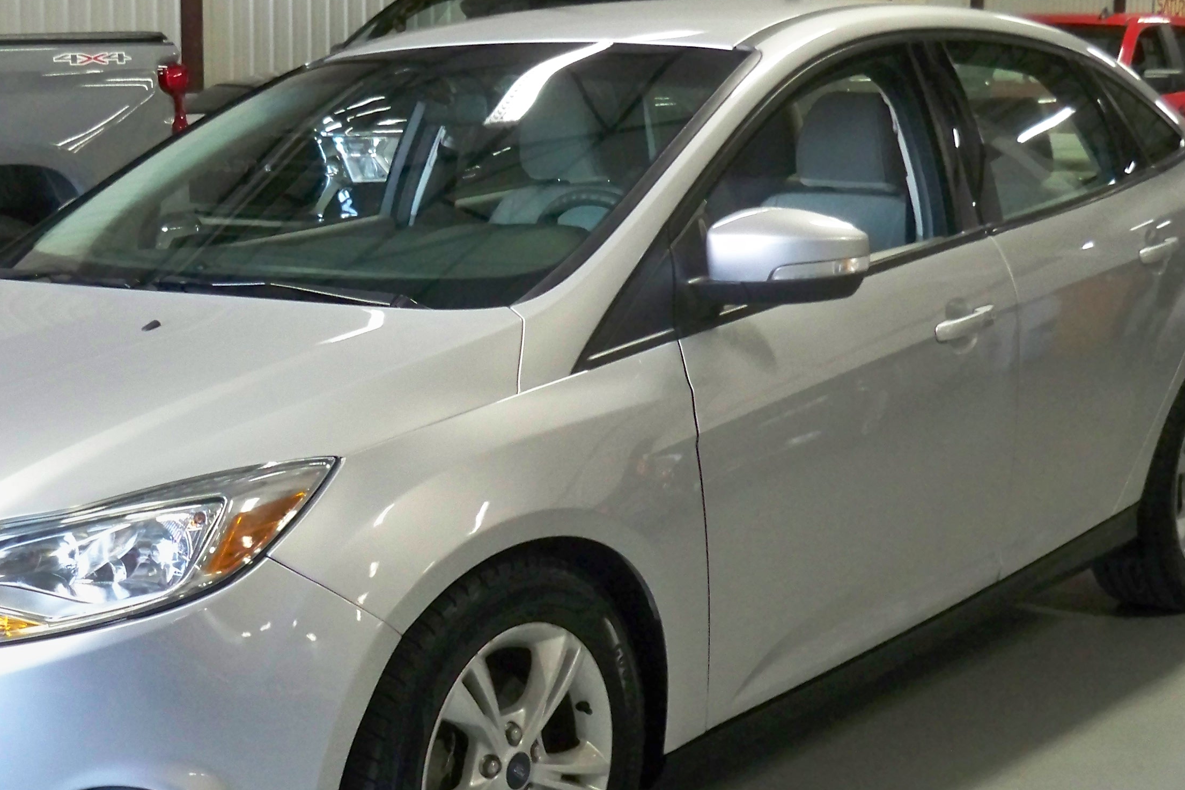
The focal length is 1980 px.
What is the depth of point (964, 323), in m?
3.61
